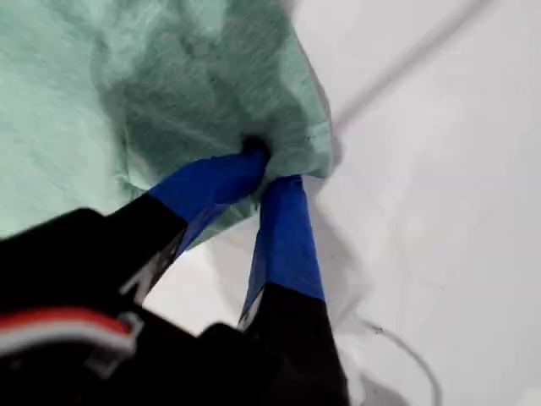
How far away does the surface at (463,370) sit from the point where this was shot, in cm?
Roughly 27.2 cm.
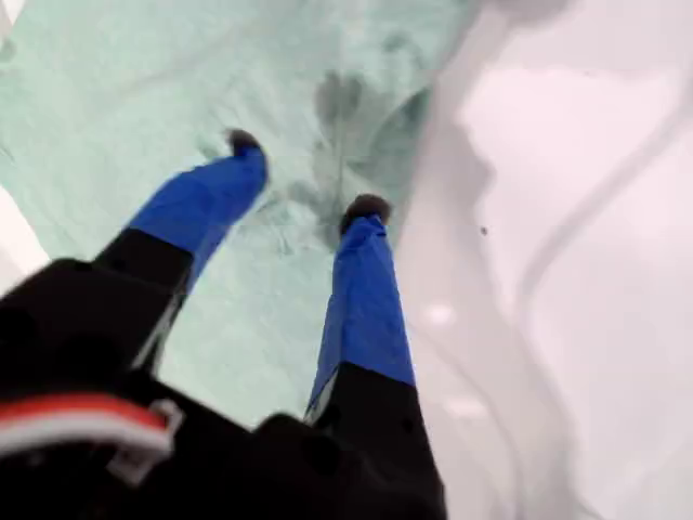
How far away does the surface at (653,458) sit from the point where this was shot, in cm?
Roughly 28.4 cm.
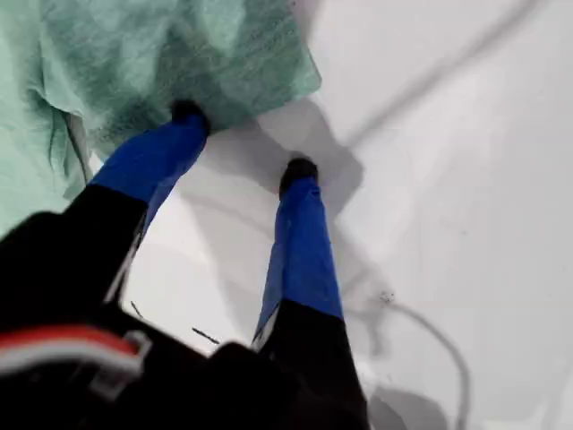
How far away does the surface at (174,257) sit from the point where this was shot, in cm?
Roughly 28.3 cm.
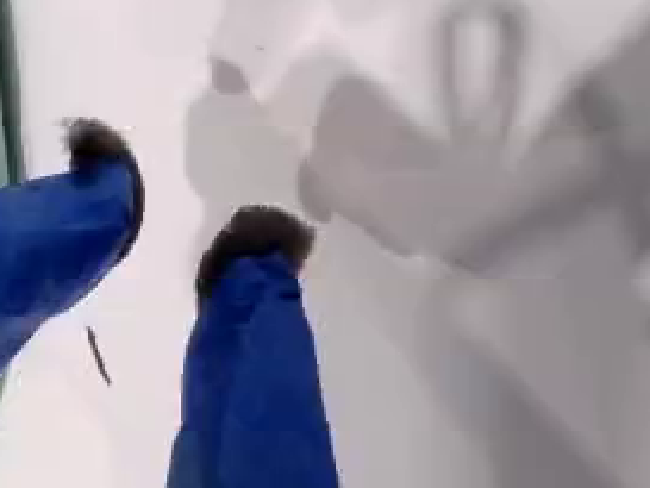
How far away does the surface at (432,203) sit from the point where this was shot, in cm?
Roughly 21.6 cm.
